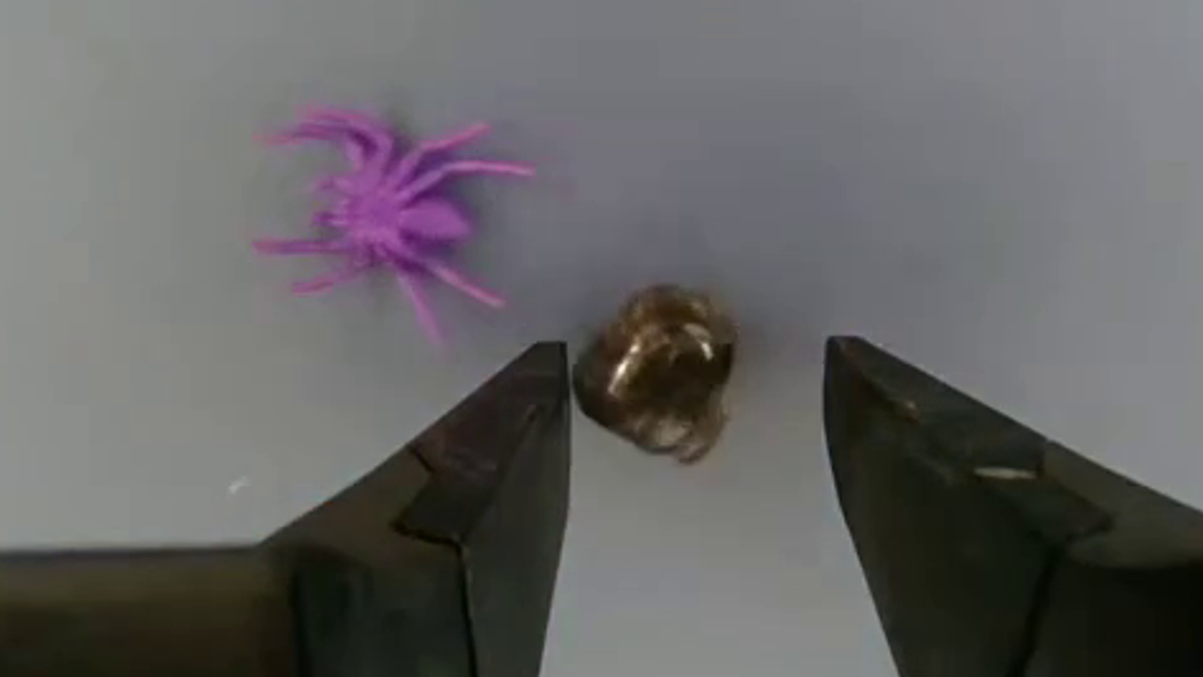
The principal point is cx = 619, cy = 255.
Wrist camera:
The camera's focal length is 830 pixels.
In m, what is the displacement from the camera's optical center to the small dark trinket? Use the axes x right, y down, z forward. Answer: 0.006, 0.014, 0.103
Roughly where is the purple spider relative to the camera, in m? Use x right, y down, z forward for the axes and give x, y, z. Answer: -0.028, -0.005, 0.102
